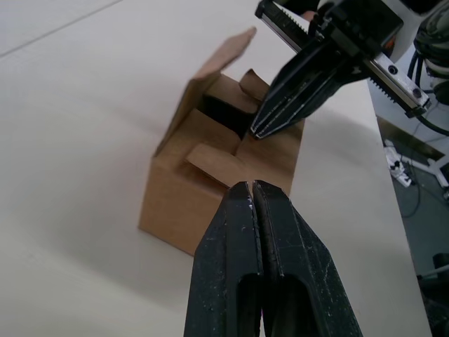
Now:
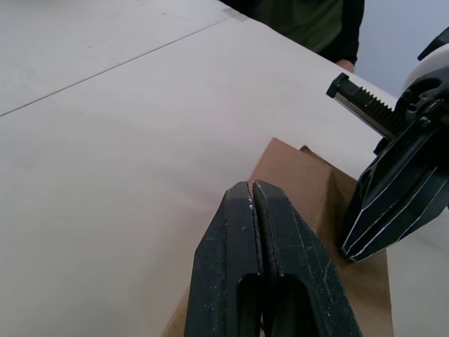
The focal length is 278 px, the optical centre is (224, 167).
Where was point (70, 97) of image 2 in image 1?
[33, 52]
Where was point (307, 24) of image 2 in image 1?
out of view
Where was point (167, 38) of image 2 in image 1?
out of view
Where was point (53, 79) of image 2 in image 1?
[13, 35]
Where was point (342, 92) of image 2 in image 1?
moved
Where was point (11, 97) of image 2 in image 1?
out of view
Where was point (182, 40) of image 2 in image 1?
out of view
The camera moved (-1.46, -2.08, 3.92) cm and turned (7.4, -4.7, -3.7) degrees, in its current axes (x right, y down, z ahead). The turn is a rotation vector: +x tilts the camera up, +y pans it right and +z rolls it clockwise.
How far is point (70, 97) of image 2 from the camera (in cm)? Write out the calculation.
In image 1: (33, 52)
Lens distortion: small
With the camera's turn undone = (33, 52) rotated by (-7.4, 4.7, 3.7) degrees = (78, 86)
Shift in y = 86 - 97 = -11 px
Pixels from centre = 86 - 167 = -81 px
Depth = (focal length * move down - pixels from centre * move ahead) / shift = (278 * (-2.08) - (-81) * 3.92) / (-11) = (-578.24 - (-317.52)) / (-11) = -260.72 / (-11) = 23.7 cm
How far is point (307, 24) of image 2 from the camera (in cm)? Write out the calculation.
In image 1: out of view, so can't triangulate
Depth: about 79.9 cm
